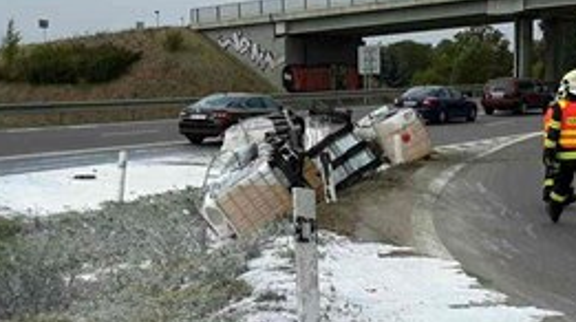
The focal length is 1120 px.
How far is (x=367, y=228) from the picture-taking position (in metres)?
12.6

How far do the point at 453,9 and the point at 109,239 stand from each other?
58.2 metres

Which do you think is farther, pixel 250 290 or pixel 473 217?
pixel 473 217

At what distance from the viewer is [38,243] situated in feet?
38.4

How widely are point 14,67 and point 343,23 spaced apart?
20667 mm

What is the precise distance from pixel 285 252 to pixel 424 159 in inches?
540

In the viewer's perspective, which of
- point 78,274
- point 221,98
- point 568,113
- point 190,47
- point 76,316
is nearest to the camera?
point 76,316

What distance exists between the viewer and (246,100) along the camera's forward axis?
3294cm

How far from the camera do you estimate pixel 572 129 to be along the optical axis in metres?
13.3

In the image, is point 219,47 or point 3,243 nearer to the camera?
point 3,243

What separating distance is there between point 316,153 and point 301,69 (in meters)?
59.3

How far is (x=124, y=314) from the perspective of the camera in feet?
26.3

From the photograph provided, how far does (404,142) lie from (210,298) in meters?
14.4

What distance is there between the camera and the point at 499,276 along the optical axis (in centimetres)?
987

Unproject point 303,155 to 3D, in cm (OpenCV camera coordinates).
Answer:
(18, -6, 1322)

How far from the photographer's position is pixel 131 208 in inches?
573

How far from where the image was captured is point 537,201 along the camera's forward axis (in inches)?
639

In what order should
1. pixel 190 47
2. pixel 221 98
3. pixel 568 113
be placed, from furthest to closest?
pixel 190 47
pixel 221 98
pixel 568 113

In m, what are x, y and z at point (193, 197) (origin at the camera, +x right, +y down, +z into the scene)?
(-1.31, 0.51, 15.54)

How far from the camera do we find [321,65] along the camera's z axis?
7745 centimetres

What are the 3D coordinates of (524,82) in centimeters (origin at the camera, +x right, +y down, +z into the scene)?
(1056, -350, 5006)

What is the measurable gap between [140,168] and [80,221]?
876 cm

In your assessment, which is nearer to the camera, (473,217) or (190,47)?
(473,217)
